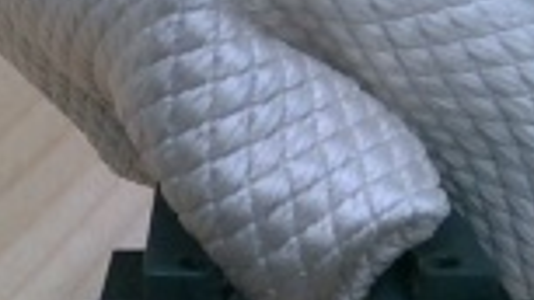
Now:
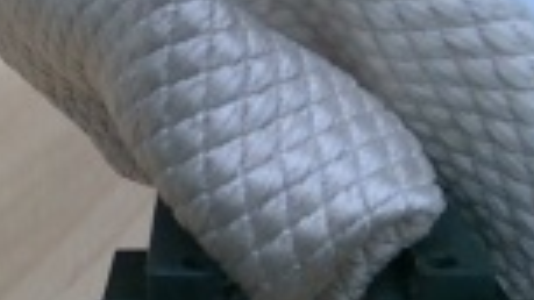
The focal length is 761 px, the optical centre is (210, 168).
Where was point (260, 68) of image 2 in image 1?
moved
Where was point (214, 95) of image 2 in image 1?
moved
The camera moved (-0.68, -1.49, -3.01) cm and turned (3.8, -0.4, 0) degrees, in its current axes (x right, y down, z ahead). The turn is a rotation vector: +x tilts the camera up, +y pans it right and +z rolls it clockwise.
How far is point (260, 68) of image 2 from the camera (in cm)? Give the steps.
Match in image 1: it moved, so can't triangulate
Estimated depth ≈ 6.9 cm
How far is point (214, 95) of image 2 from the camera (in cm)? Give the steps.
Match in image 1: it moved, so can't triangulate
Estimated depth ≈ 6.8 cm
